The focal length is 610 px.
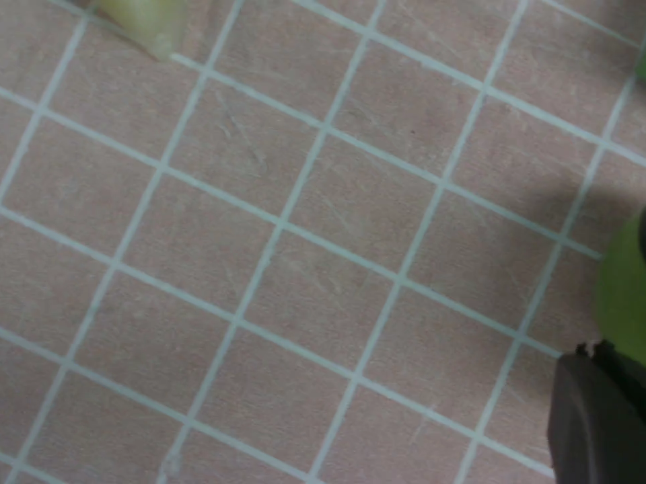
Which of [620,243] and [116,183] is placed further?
[116,183]

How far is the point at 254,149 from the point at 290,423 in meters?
0.104

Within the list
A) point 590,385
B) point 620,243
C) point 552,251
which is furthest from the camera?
point 552,251

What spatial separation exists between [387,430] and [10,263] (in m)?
0.155

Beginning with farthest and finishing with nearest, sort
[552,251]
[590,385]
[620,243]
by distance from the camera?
[552,251], [620,243], [590,385]

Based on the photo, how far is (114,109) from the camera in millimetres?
237

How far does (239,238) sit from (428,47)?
0.104 m

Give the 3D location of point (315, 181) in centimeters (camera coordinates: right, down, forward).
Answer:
(-0.3, -2.3, 23.3)

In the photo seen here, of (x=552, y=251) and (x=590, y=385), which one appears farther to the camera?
(x=552, y=251)

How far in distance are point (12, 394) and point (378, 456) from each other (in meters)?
0.138

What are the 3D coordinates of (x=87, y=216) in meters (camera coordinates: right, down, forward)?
(-0.089, -0.010, 0.234)

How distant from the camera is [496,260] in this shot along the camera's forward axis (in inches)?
9.01

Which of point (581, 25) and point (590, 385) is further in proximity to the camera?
point (581, 25)

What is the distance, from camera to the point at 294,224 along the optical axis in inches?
9.13

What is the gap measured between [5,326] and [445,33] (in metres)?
0.200

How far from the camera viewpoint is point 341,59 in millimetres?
236

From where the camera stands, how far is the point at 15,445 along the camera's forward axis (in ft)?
0.749

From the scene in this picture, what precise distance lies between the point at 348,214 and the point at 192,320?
0.232 feet

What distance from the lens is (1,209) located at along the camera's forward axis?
235 millimetres

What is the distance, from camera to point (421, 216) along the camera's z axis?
0.757 ft

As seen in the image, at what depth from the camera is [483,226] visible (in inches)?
9.05

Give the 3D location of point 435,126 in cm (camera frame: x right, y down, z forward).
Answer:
(4.3, -4.4, 23.3)

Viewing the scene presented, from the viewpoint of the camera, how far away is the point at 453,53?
23.6 cm
